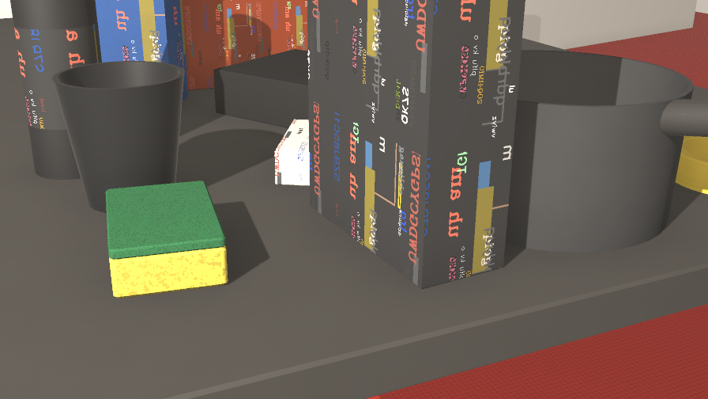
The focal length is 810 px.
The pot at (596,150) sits 48.7 cm from the camera.
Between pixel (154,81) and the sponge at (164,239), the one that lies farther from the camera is pixel (154,81).
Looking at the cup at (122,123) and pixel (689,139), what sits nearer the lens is the cup at (122,123).
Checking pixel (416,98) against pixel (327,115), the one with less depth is pixel (416,98).
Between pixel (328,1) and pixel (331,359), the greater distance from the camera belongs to pixel (328,1).
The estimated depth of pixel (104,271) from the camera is 48.4 cm.
